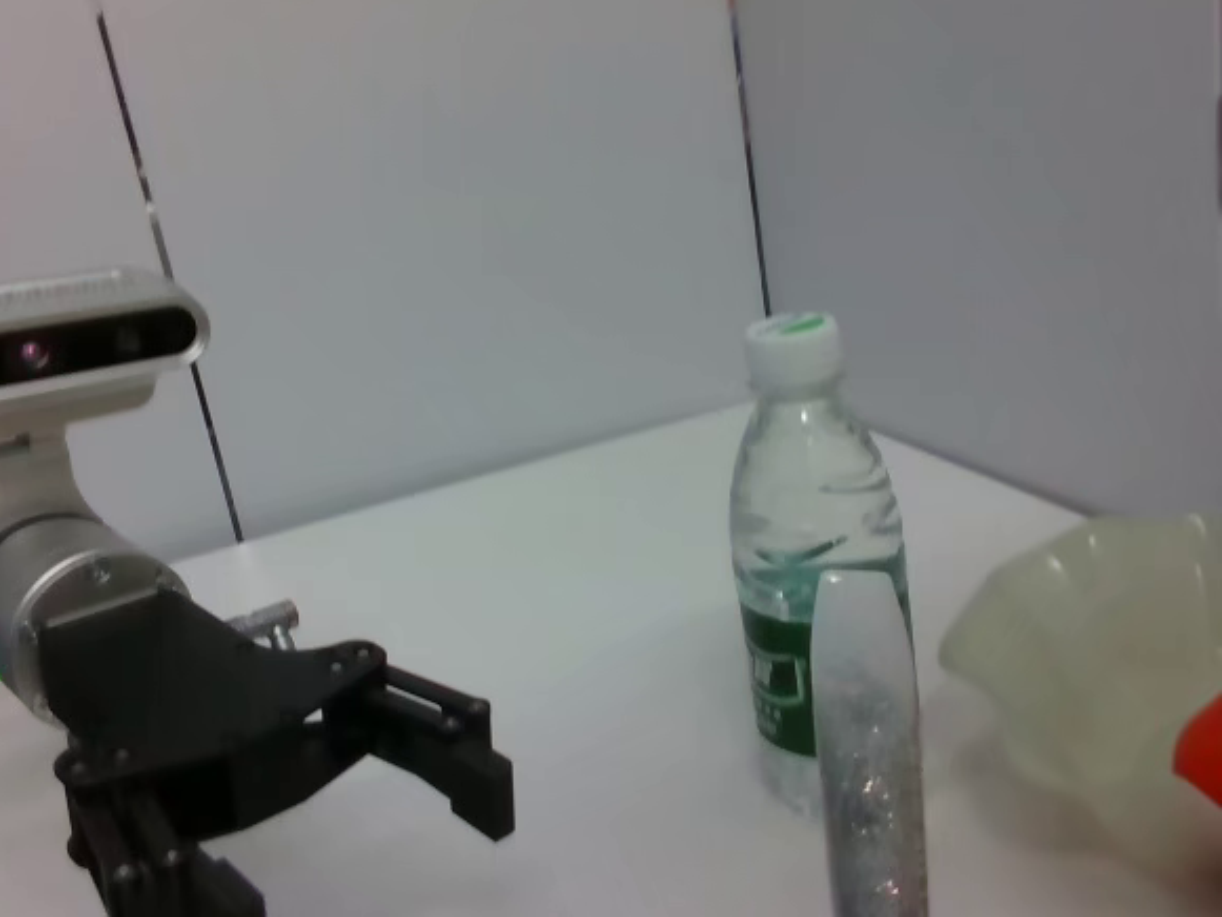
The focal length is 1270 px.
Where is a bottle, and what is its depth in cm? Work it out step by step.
Location: (812, 497)
Edge pixels: (736, 571), (903, 555)
Apparent size = √((903 − 736)² + (571 − 555)²) = 168 px
Physical size ≈ 5.6 cm
Distance from the camera = focal length × physical size / apparent size = 1270 × 5.6 / 168 = 42.3 cm
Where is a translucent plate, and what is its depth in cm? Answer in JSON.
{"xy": [1088, 638], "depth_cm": 49.8}
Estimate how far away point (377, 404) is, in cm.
86.3
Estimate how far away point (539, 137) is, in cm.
85.4
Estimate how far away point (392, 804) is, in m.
0.518
